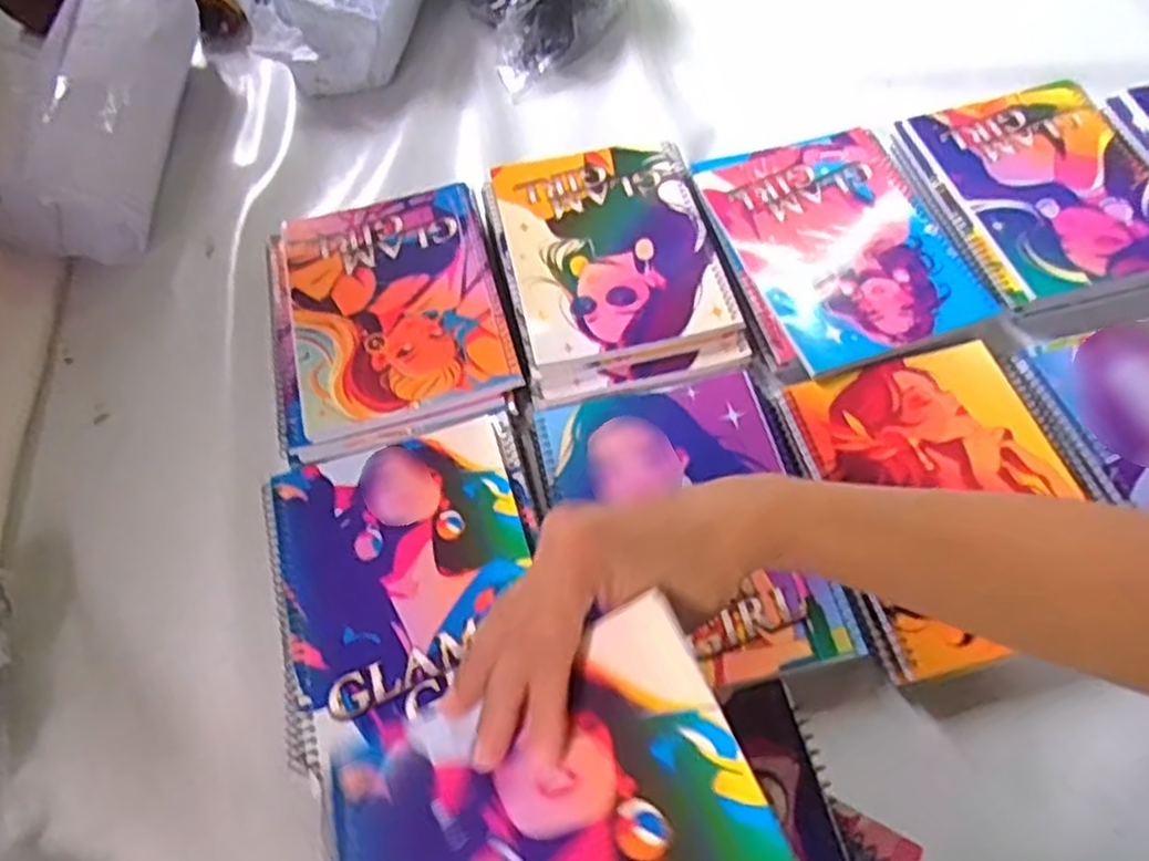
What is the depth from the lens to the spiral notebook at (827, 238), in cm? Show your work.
Edges: (801, 142), (894, 353)
Physical span across the line of sight ≈ 17.2 cm
Span in pixels = √((894 − 801)² + (353 − 142)²) = 231 px
Focal length ≈ 800 px
Depth = focal length × physical span ÷ span in pixels = 800 × 17.2 ÷ 231 = 59.6 cm
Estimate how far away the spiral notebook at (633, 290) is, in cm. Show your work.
Edges: (588, 150), (645, 387)
Physical span across the line of sight ≈ 18.1 cm
Span in pixels = √((645 − 588)² + (387 − 150)²) = 244 px
Depth = focal length × physical span ÷ span in pixels = 800 × 18.1 ÷ 244 = 59.3 cm
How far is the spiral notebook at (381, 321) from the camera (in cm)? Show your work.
Edges: (274, 377), (508, 319)
Physical span across the line of sight ≈ 17.6 cm
Span in pixels = √((508 − 274)² + (377 − 319)²) = 241 px
Depth = focal length × physical span ÷ span in pixels = 800 × 17.6 ÷ 241 = 58.4 cm
